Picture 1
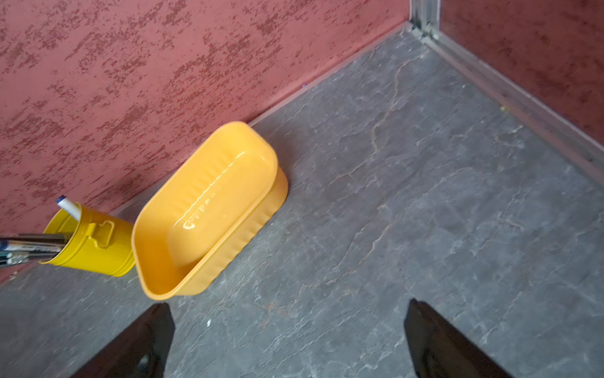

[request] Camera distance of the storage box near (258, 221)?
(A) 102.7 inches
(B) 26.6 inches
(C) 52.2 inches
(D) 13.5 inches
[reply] (D)
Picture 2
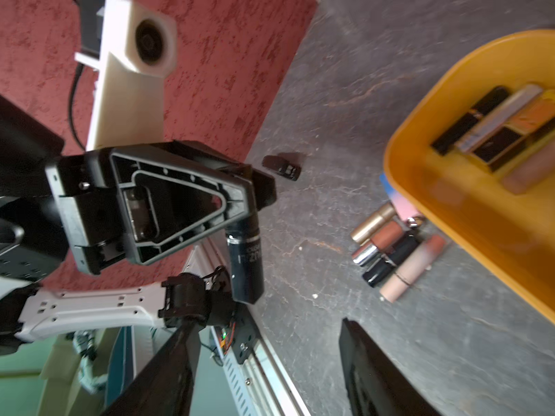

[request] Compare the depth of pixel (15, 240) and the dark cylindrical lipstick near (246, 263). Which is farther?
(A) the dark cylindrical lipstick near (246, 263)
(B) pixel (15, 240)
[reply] (B)
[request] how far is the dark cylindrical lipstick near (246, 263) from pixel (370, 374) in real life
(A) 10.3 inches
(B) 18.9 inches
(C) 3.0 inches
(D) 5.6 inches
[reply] (C)
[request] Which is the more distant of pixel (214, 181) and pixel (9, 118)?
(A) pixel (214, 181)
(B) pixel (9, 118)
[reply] (B)
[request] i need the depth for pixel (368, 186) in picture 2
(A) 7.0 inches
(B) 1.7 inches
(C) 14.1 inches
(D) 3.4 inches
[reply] (C)
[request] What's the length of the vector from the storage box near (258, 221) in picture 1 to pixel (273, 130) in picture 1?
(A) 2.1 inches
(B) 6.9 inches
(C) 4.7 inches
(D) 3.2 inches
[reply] (B)
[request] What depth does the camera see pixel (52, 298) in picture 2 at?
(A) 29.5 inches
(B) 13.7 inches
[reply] (B)
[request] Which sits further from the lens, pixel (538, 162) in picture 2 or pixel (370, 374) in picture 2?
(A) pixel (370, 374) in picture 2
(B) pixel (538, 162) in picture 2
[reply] (B)
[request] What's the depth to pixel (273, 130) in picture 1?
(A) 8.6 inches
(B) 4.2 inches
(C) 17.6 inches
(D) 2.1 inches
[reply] (C)
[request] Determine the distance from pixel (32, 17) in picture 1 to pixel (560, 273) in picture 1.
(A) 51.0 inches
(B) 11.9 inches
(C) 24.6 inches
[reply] (C)
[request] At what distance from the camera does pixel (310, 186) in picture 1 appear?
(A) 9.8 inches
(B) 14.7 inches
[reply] (B)
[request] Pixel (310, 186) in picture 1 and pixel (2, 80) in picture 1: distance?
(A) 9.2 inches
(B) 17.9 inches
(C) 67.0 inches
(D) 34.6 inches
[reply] (B)
